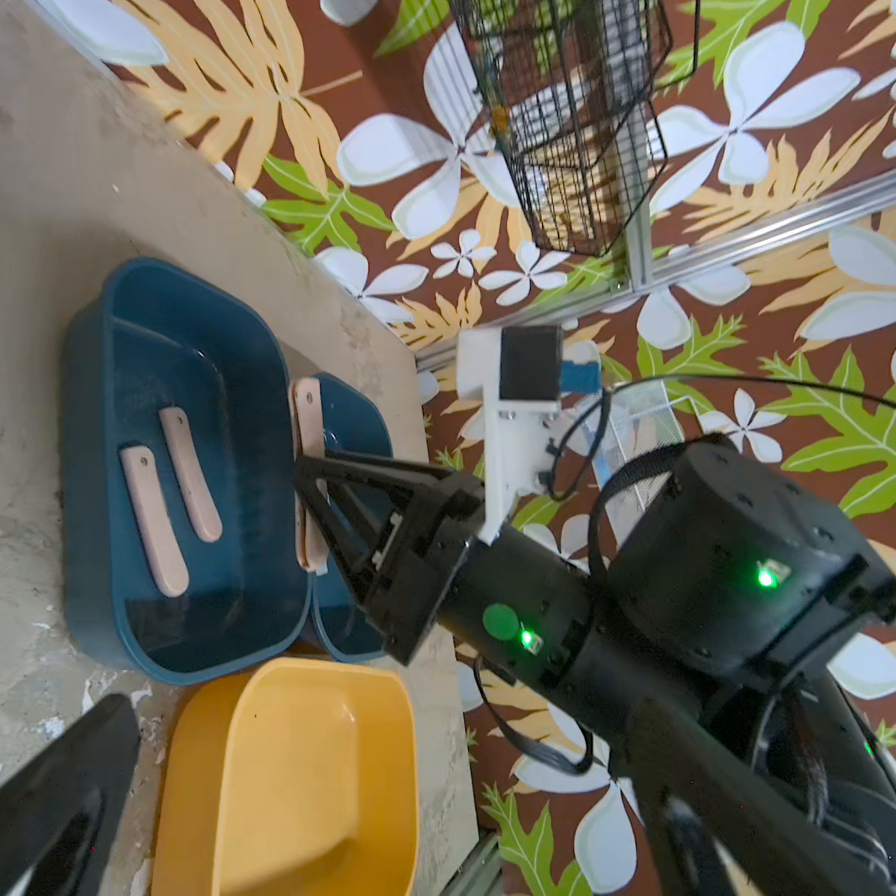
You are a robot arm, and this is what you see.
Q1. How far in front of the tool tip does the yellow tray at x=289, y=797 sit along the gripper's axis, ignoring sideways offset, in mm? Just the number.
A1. 175

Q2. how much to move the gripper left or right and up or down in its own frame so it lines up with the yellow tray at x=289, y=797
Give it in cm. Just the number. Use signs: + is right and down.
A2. -7.4, 33.0

